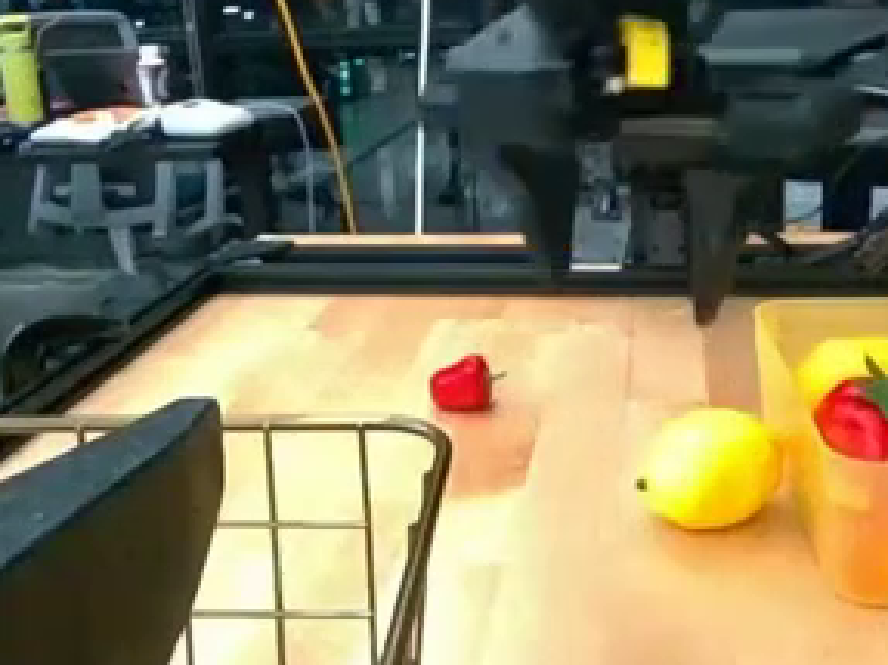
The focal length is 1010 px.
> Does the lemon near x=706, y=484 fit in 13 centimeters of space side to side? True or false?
True.
